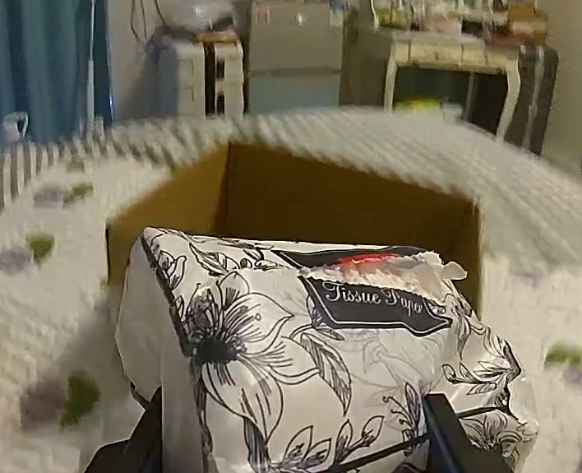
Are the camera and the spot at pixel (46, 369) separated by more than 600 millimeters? nope
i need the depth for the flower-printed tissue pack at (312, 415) 9.0 centimeters
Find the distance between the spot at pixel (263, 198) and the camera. 44.2 centimeters
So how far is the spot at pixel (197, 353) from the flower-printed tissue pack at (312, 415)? 2.4 centimeters
